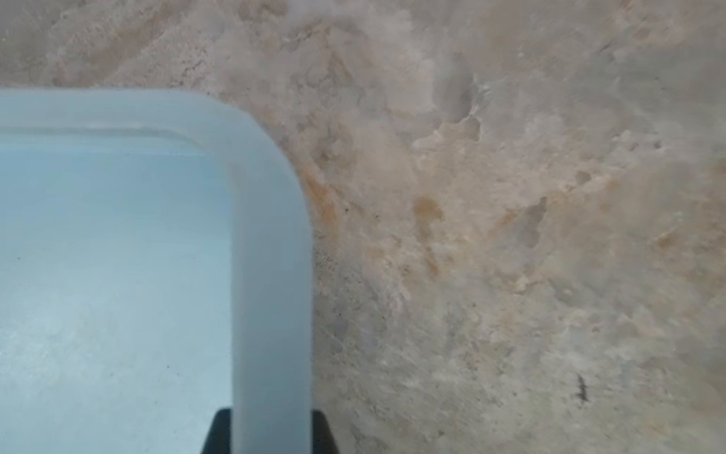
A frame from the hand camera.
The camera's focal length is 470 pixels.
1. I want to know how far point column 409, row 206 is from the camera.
about 17.3 centimeters
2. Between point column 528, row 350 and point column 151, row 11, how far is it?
about 18.6 centimeters
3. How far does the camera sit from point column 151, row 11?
about 17.8 centimeters
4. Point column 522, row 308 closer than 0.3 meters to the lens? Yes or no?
yes
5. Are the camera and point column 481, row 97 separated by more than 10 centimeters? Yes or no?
yes
